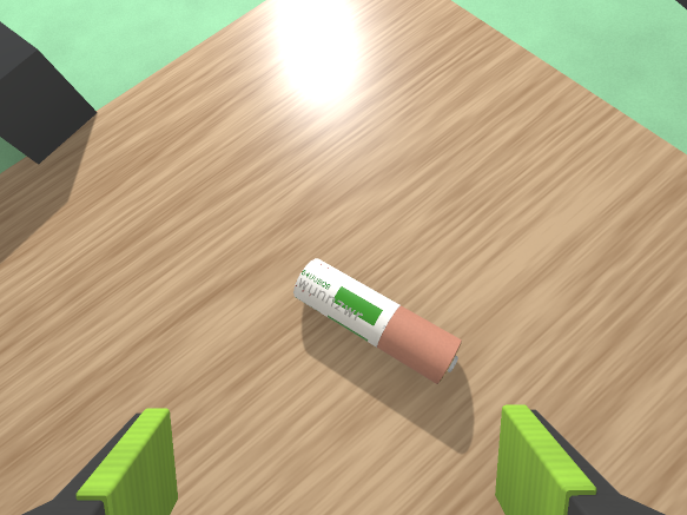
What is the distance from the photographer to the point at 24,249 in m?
0.15

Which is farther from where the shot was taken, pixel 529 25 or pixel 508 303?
pixel 529 25

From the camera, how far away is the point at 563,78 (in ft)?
0.51

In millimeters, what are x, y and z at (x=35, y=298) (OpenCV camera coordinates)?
(-111, 15, 144)

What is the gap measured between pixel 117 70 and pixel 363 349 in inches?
6.64

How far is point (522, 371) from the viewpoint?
11.9 cm

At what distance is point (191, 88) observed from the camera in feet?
0.57

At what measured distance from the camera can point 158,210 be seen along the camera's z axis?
0.15 meters

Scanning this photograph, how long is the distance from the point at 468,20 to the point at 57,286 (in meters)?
0.19

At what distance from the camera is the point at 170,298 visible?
0.456ft

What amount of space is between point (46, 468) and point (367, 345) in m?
0.10

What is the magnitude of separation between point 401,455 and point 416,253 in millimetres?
61

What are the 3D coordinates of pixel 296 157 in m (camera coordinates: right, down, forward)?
(-0.018, -0.038, 0.155)

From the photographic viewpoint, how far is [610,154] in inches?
5.60

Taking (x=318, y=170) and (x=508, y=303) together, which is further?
(x=318, y=170)

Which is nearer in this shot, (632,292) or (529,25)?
(632,292)

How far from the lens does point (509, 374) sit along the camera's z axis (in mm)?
119

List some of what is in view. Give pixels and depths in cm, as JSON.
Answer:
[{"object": "battery", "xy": [378, 319], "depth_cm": 11.4}, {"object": "cube", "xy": [18, 91], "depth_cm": 14.7}]
